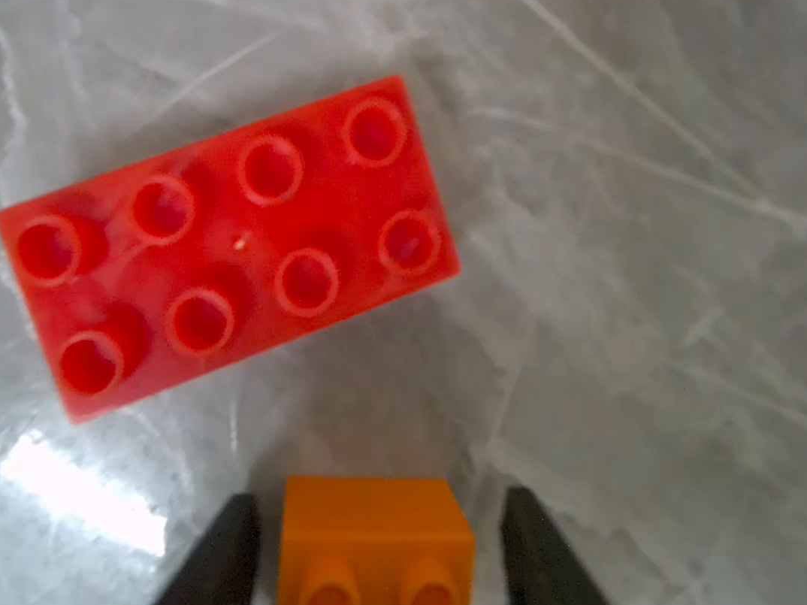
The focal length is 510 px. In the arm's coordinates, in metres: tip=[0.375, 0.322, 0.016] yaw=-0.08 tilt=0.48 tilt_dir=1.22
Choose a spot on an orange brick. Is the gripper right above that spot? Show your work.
Orange brick: pixel (376, 582)
Where the gripper would land: (370, 524)
Offset right in the image ≈ -0.001 m
Offset up in the image ≈ -0.001 m
Image right, in the arm's axes = (cos(yaw), sin(yaw)) = (cos(-0.08), sin(-0.08)) = (0.997, -0.080)
Image up, in the arm's axes = (-sin(yaw), cos(yaw)) = (0.080, 0.997)
Move = offset right × image right + offset up × image up = -0.001 × (0.997, -0.080) + (-0.001) × (0.080, 0.997) = (-0.001, -0.001) m
Goal = tip + move = (0.375, 0.322) + (-0.001, -0.001) = (0.374, 0.321) m
Distance to move = √((-0.001)² + (-0.001)²) = 0.001 m
Lined up (within 0.02 m)? 0.001 < 0.02, so yes
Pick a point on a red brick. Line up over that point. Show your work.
Red brick: pixel (227, 246)
Where the gripper would land: (370, 524)
Offset right in the image ≈ -0.024 m
Offset up in the image ≈ 0.049 m
Image right, in the arm's axes = (cos(yaw), sin(yaw)) = (cos(-0.08), sin(-0.08)) = (0.997, -0.080)
Image up, in the arm's axes = (-sin(yaw), cos(yaw)) = (0.080, 0.997)
Move = offset right × image right + offset up × image up = -0.024 × (0.997, -0.080) + 0.049 × (0.080, 0.997) = (-0.020, 0.051) m
Goal = tip + move = (0.375, 0.322) + (-0.020, 0.051) = (0.355, 0.373) m
Distance to move = √((-0.020)² + 0.051²) = 0.055 m
Already lined up (within 0.02 m)? 0.055 ≥ 0.02, so no
